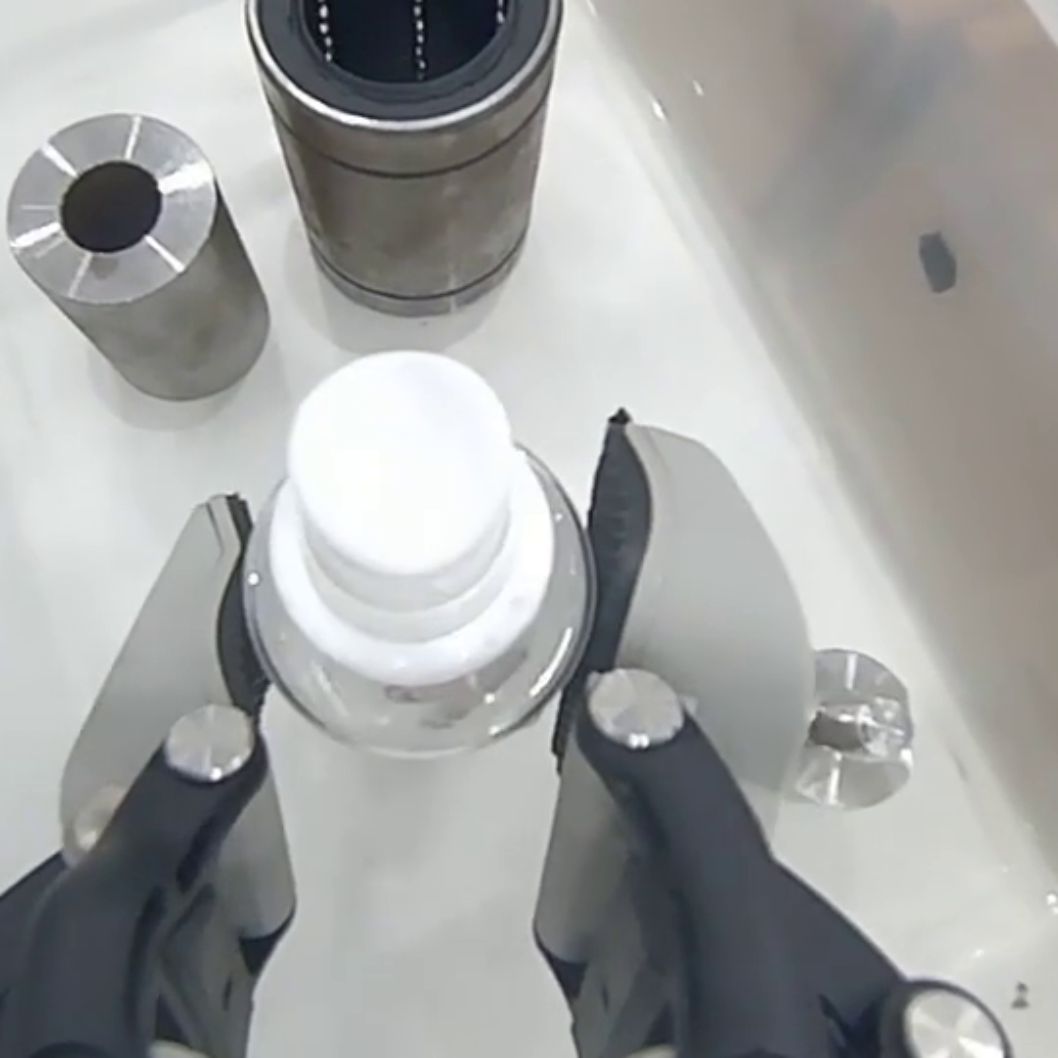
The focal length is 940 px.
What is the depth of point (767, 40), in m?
0.179
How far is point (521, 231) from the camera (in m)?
0.200
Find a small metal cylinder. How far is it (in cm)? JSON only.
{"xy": [118, 216], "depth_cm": 16.8}
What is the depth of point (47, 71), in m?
0.226
